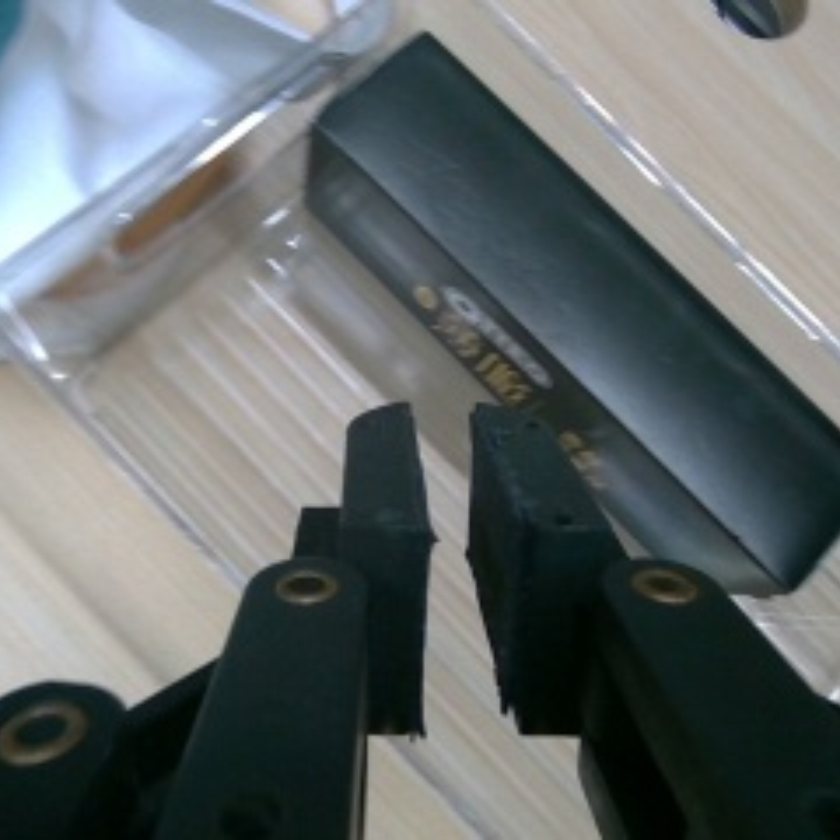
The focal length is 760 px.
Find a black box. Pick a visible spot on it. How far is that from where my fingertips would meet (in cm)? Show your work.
Where the fingertips would meet: pixel (436, 464), depth ~ 11.2 cm
Black box: pixel (572, 320), depth ~ 21.0 cm
Forward = object depth - fingertip depth = 21.0 - 11.2 = 9.8 cm
Right of the fingertips ~ 4.5 cm
Down from the fingertips ~ -3.4 cm
Distance = sqrt(forward**2 + right**2 + down**2) = sqrt(9.8**2 + 4.5**2 + (-3.4)**2) = 11.3 cm
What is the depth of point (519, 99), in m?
0.295
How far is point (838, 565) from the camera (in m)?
0.270
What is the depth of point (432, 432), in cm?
25.7
